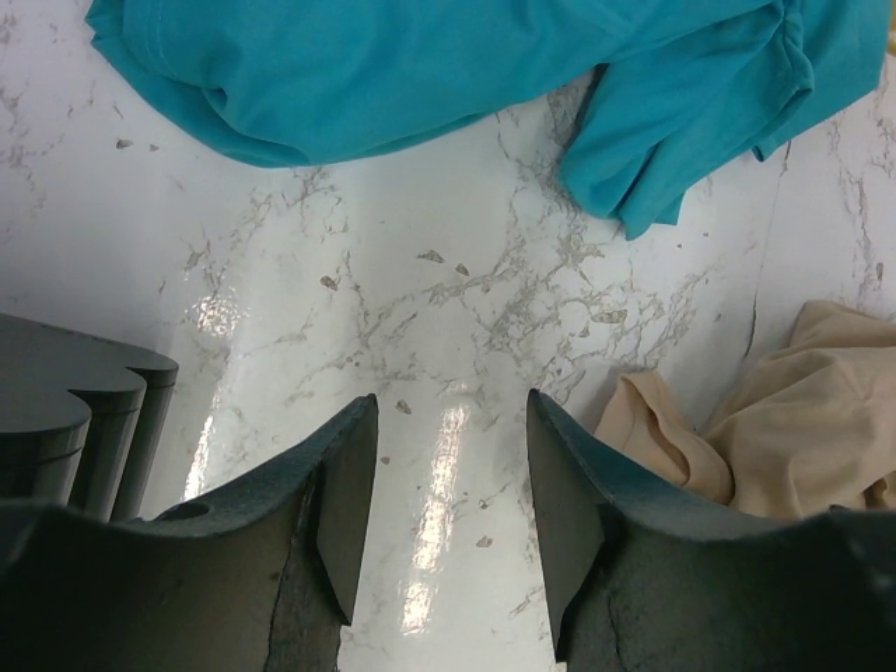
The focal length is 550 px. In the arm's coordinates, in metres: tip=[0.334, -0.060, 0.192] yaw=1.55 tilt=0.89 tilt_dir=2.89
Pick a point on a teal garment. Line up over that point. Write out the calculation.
Teal garment: at (282, 83)
Spot straight below the gripper: (370, 364)
Error right in the image ≈ -0.046 m
Error up in the image ≈ 0.138 m
Image right, in the arm's axes = (cos(yaw), sin(yaw)) = (cos(1.55), sin(1.55)) = (0.021, 1.000)
Image up, in the arm's axes = (-sin(yaw), cos(yaw)) = (-1.000, 0.021)
Move = error right * image right + error up * image up = -0.046 * (0.021, 1.000) + 0.138 * (-1.000, 0.021) = (-0.139, -0.043) m
Goal = tip + move = (0.334, -0.060) + (-0.139, -0.043) = (0.195, -0.103) m
Distance to move = sqrt((-0.139)^2 + (-0.043)^2) = 0.145 m
Lined up before the move (within 0.02 m)? 0.145 >= 0.02, so no
